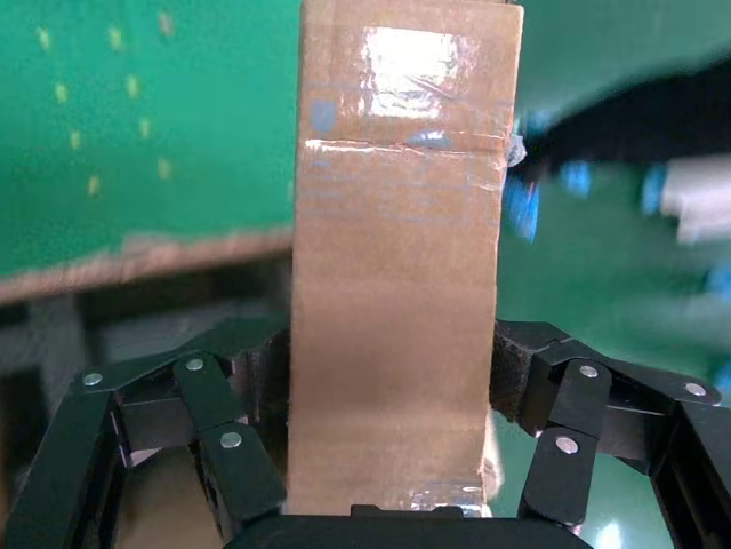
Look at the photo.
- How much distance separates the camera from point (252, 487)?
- 7.5 centimeters.
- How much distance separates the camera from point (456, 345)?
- 12.4 centimeters.
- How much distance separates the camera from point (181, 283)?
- 59.2 centimeters.
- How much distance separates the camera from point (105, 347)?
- 55.3 centimeters.
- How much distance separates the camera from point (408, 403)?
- 12.3 centimeters.
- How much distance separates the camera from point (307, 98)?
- 11.6 centimeters.
